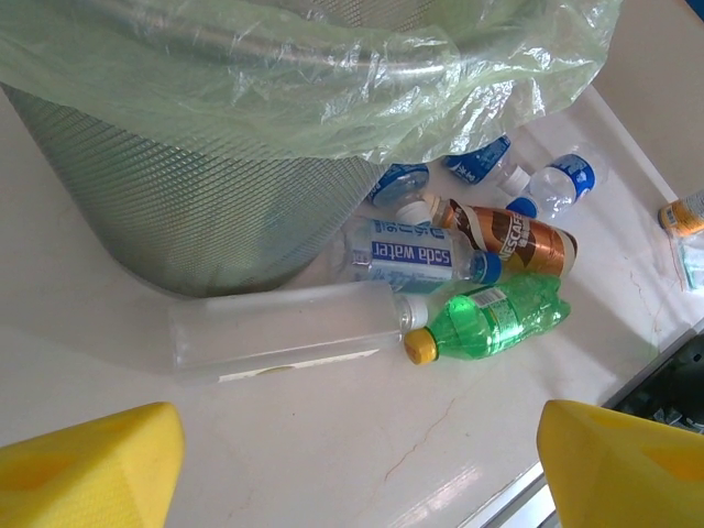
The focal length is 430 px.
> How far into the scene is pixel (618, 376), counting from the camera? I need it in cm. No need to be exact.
46 cm
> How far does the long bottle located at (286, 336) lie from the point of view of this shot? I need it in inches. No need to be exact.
13 in
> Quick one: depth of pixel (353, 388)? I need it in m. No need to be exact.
0.37 m
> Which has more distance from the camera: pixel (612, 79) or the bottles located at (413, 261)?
pixel (612, 79)
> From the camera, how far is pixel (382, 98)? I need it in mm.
120 mm
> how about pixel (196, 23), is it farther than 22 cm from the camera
no
